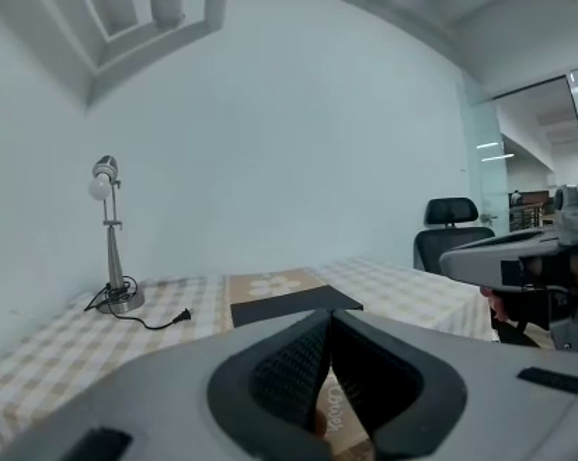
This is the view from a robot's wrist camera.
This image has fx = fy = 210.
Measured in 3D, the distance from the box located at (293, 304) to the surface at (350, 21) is one thousand five hundred ninety-one millimetres.
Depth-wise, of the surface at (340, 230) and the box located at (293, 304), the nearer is the box located at (293, 304).
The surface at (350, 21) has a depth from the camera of nine hundred twenty-seven millimetres.
